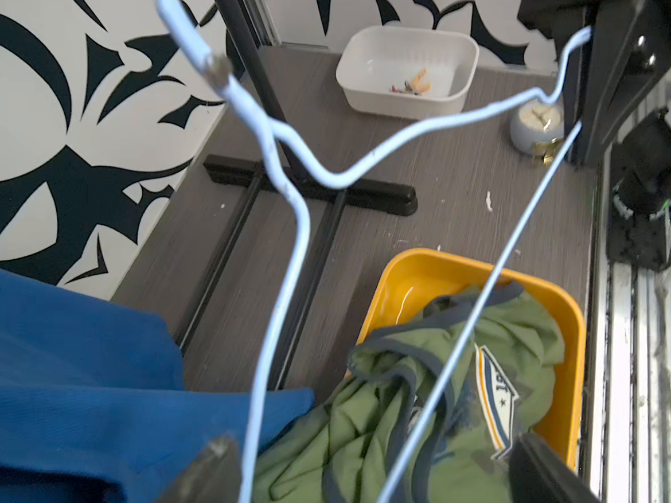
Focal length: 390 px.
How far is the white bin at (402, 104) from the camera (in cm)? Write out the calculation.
Real size: about 24.9 cm
Edges: (337, 64), (472, 80)
Size in the image = sqrt((472 - 337)^2 + (80 - 64)^2) = 136 px
Depth = focal length * real size / size in the image = 390 * 24.9 / 136 = 71.4 cm
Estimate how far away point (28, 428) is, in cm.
16.7
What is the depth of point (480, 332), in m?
0.434
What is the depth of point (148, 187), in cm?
67.8
